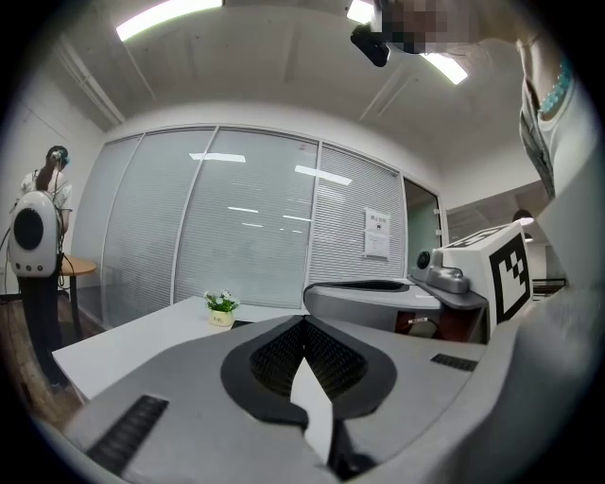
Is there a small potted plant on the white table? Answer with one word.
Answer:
Yes
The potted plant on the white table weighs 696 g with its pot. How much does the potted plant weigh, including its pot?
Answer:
The potted plant weighs 696 g with its pot.
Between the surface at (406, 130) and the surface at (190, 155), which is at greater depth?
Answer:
surface at (406, 130)
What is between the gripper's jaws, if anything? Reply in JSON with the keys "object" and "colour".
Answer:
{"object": "thin, flat, pointed piece", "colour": "white"}
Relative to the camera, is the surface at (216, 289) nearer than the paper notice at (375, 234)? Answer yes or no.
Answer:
Yes
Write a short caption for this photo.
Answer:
Gripper view of an office with glass partitions
